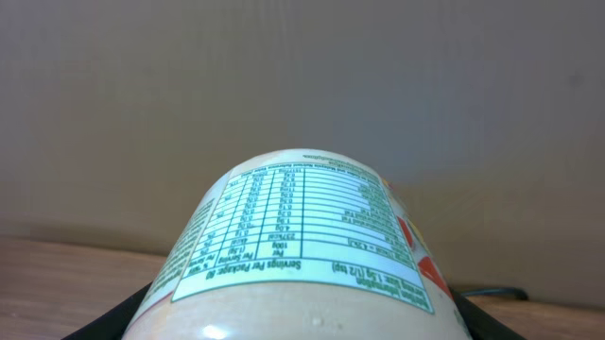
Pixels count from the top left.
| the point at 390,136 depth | 22.4 cm |
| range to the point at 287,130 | 24.6 cm |
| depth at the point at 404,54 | 19.0 cm |
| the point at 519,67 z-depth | 17.6 cm |
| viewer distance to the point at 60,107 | 30.6 cm |
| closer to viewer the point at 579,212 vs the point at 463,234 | The point at 579,212 |
